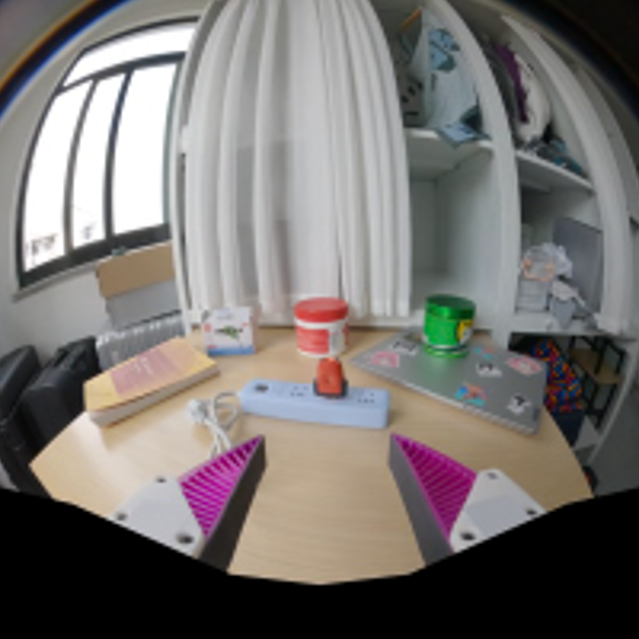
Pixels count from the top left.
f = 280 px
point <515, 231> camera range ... 48.0 centimetres
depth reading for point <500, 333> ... 55.5 centimetres
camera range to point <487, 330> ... 56.8 centimetres
